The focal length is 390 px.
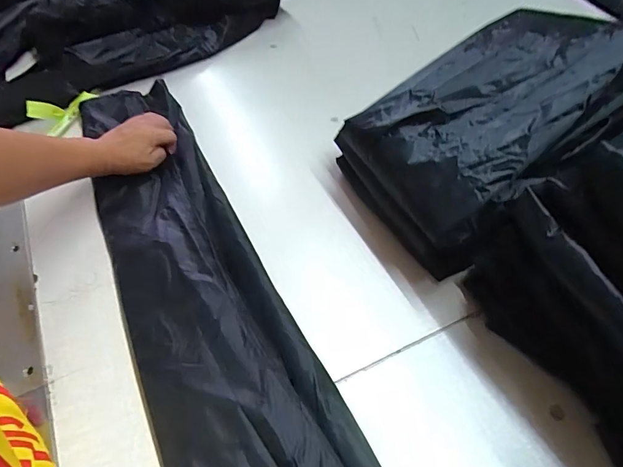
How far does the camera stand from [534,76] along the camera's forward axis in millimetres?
443

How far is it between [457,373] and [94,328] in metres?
0.398

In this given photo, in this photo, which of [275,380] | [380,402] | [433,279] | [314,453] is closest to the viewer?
[314,453]

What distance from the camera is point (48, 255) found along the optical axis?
47.9 centimetres

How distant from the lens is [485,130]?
0.432 m

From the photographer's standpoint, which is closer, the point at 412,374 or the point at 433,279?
the point at 412,374

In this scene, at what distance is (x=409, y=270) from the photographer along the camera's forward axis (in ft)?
1.613

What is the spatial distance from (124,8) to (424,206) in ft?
2.080

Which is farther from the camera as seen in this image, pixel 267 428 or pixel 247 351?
pixel 247 351

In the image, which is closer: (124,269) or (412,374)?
(412,374)

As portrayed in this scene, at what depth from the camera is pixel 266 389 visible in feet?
1.126

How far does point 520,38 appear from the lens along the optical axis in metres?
0.475

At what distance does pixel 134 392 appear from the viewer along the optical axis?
0.386 metres

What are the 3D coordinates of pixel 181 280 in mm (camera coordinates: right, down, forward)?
(-142, 52, 417)

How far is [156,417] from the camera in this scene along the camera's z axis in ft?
1.198

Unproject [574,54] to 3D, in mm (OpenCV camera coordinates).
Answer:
(274, -186, 436)

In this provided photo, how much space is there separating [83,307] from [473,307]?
17.75 inches

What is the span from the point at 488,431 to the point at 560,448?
0.067m

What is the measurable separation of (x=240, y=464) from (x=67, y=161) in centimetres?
36.4

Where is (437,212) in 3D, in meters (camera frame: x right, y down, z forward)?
(0.135, -0.022, 0.435)

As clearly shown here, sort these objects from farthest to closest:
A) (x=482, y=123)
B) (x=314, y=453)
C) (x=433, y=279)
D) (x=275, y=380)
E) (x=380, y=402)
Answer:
1. (x=433, y=279)
2. (x=482, y=123)
3. (x=380, y=402)
4. (x=275, y=380)
5. (x=314, y=453)

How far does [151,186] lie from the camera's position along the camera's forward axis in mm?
524

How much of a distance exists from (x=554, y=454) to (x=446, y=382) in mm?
113
